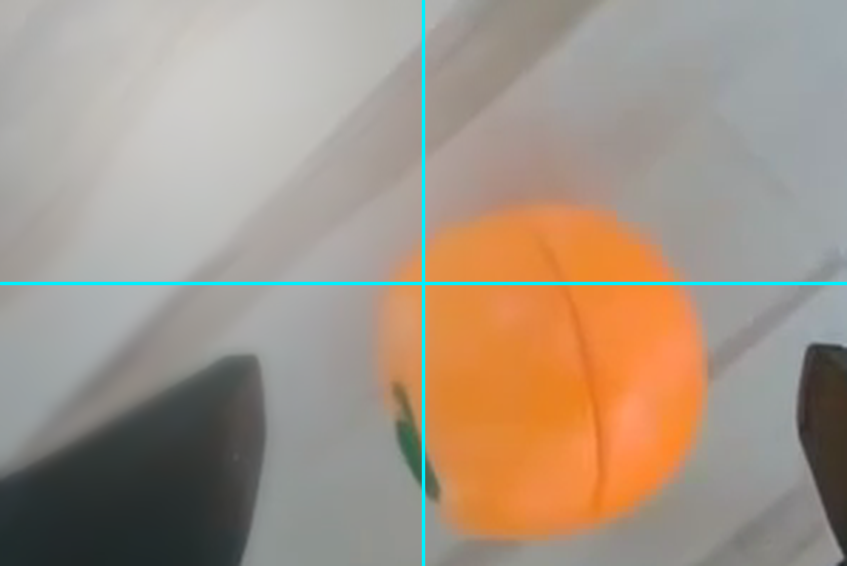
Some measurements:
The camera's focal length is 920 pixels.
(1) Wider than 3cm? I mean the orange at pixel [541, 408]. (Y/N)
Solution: Y.
